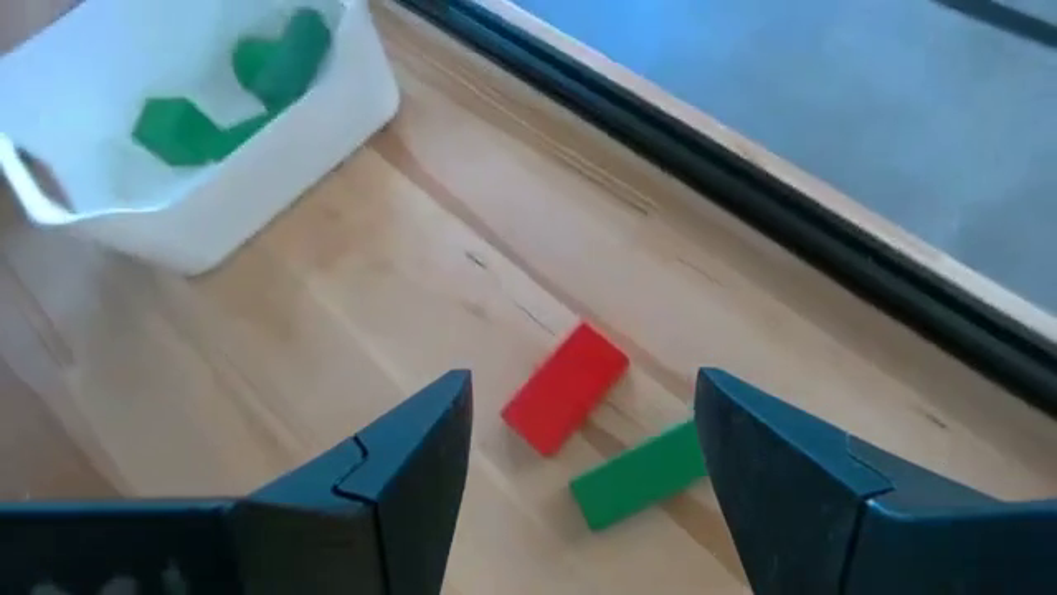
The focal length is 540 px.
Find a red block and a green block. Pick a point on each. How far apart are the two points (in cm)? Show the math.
Red block: pixel (559, 395), depth ≈ 25.3 cm
Green block: pixel (654, 470), depth ≈ 23.5 cm
Difference across the image ≈ 5.1 cm
Depth difference = 25.3 - 23.5 = 1.8 cm
Distance = √(difference across the image² + depth difference²) = √(5.1² + 1.8²) = 5.4 cm
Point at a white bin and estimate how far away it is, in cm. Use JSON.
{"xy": [129, 50], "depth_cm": 33.3}
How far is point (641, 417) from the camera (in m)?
0.256
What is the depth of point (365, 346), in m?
0.290
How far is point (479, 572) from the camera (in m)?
0.242
